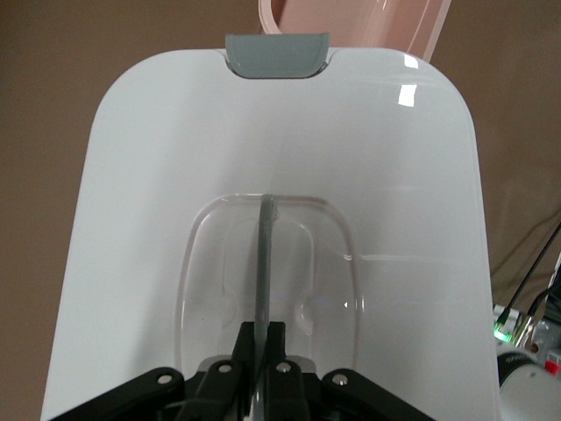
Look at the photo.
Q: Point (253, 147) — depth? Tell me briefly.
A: Approximately 20.7 cm.
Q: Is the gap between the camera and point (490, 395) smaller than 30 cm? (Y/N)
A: Y
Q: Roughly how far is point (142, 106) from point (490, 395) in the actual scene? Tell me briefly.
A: 24.5 cm
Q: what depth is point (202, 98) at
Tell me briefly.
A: Its depth is about 20.6 cm.
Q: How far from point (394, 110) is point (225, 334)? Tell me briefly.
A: My estimate is 16.5 cm.
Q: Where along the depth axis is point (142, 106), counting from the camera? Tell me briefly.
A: 20.1 cm from the camera.
